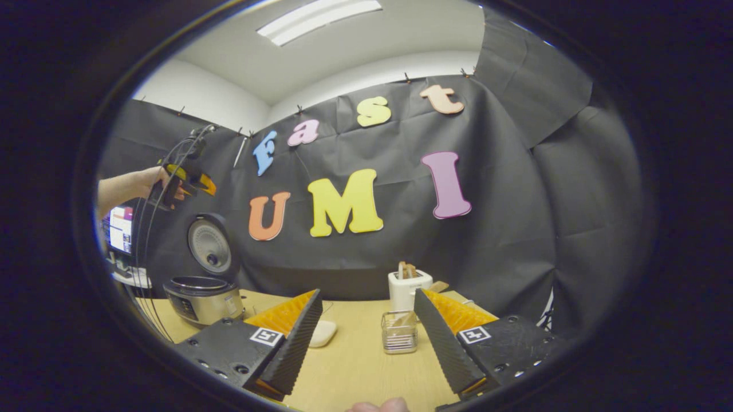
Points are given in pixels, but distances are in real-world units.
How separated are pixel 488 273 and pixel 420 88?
1.227 m

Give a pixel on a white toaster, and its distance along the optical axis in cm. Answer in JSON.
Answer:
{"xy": [408, 289], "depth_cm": 48.2}

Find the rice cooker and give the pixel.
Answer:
(203, 298)

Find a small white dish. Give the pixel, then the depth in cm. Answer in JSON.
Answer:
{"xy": [322, 333], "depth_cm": 39.6}

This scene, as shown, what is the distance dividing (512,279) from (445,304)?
0.713 meters

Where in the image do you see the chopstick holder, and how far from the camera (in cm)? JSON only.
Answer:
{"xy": [399, 331], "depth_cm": 33.8}

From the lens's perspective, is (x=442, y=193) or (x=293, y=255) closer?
(x=442, y=193)

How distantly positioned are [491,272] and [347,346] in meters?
0.614

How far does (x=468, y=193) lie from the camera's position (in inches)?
26.46

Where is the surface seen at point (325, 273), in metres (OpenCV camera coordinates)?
(-0.171, 0.256, 0.818)

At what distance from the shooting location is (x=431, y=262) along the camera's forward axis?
710mm

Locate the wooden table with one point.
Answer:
(354, 366)

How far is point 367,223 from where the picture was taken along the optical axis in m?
0.787

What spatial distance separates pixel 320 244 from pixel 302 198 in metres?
0.292

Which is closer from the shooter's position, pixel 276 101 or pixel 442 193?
pixel 442 193

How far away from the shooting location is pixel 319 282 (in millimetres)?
825

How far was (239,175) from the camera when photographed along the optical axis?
1.155 metres

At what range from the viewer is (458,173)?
68.7 cm

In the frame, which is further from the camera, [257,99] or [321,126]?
[257,99]

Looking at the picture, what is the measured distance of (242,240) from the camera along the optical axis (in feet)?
3.274

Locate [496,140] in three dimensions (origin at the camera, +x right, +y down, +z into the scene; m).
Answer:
(0.615, -0.434, 0.630)

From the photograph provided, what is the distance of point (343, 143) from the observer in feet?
3.067
